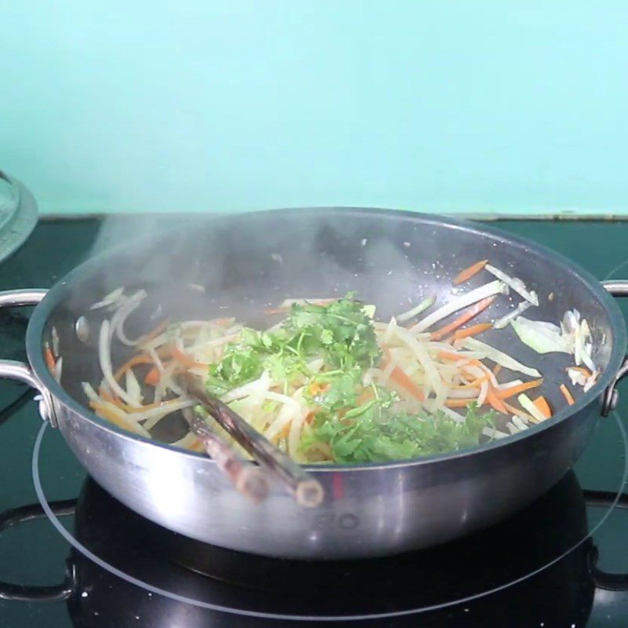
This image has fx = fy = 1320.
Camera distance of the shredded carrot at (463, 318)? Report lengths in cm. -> Approximately 60.4 centimetres.
